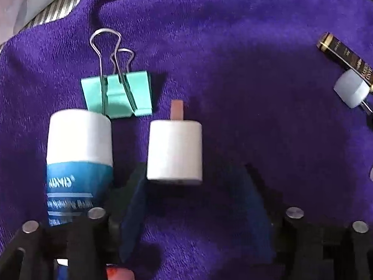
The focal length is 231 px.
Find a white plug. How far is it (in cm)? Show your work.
Position in the image: (175, 150)
Edges: (148, 142), (202, 142)
Apparent size = 202 - 148 = 54 px
True size ~ 2.6 cm
Distance = focal length * true size / apparent size = 231 * 2.6 / 54 = 11.1 cm
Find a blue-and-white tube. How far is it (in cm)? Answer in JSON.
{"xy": [79, 154], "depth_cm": 9.6}
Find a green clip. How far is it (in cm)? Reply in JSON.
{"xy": [117, 93], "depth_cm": 13.0}
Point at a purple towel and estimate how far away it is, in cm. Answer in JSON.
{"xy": [236, 45], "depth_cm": 16.8}
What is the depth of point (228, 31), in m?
0.17
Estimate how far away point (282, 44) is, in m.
0.17
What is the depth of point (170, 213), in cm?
11.9
